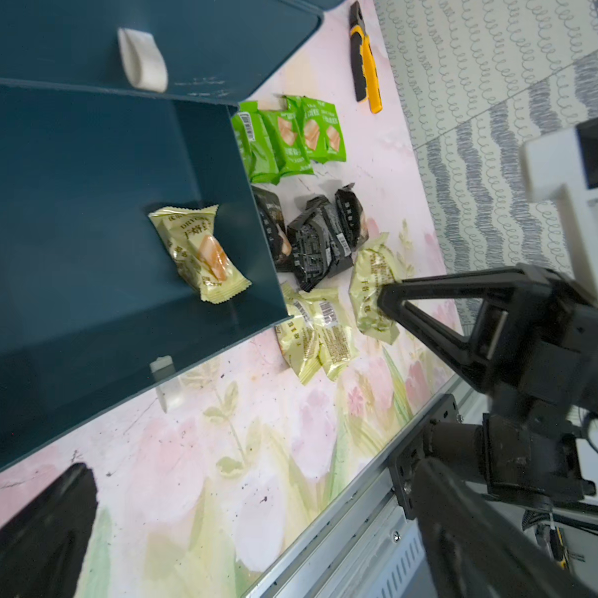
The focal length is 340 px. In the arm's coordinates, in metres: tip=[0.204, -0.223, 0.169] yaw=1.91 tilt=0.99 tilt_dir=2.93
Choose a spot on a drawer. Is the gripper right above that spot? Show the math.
Drawer: at (44, 232)
Spot straight below the gripper: (102, 444)
Offset right in the image: about -0.052 m
Offset up in the image: about 0.116 m
Image right, in the arm's axes = (cos(yaw), sin(yaw)) = (cos(1.91), sin(1.91)) = (-0.333, 0.943)
Image up, in the arm's axes = (-sin(yaw), cos(yaw)) = (-0.943, -0.333)
Move = offset right * image right + offset up * image up = -0.052 * (-0.333, 0.943) + 0.116 * (-0.943, -0.333) = (-0.092, -0.088) m
Target = tip + move = (0.204, -0.223) + (-0.092, -0.088) = (0.112, -0.311) m
Distance to move = sqrt((-0.092)^2 + (-0.088)^2) = 0.127 m
Lined up (within 0.02 m)? 0.127 >= 0.02, so no
